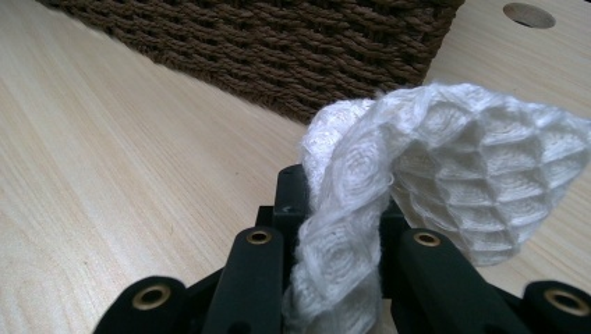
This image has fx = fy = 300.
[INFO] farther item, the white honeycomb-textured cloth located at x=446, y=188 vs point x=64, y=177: point x=64, y=177
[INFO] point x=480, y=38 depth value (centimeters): 28
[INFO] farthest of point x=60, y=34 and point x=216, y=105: point x=60, y=34
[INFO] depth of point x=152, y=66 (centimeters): 23
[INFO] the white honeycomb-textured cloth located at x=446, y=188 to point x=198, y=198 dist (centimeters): 13
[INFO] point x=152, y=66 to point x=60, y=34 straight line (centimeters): 9
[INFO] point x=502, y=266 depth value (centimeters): 15
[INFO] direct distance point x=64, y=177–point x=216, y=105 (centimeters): 10
